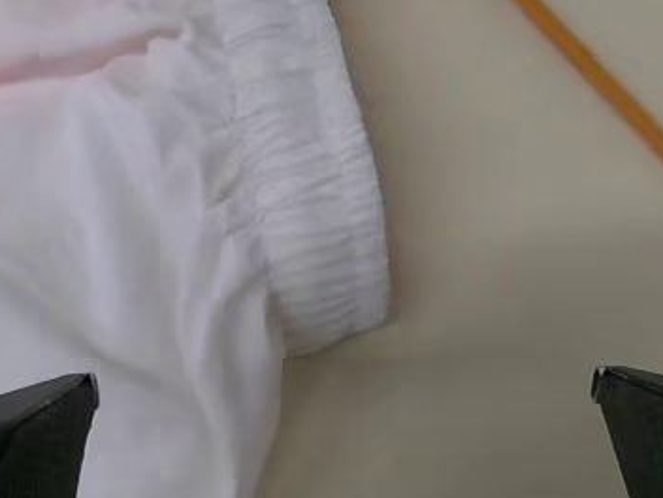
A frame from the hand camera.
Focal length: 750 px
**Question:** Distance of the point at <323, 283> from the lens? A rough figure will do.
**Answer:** The camera is 16 centimetres from the point at <323, 283>.

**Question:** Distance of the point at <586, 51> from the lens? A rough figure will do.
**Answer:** The camera is 19 centimetres from the point at <586, 51>.

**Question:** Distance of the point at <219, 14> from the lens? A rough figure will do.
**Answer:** The camera is 17 centimetres from the point at <219, 14>.

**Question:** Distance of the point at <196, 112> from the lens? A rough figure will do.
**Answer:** The camera is 16 centimetres from the point at <196, 112>.

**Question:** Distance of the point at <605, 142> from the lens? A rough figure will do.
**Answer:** The camera is 18 centimetres from the point at <605, 142>.

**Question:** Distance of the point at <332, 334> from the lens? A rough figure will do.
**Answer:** The camera is 16 centimetres from the point at <332, 334>.

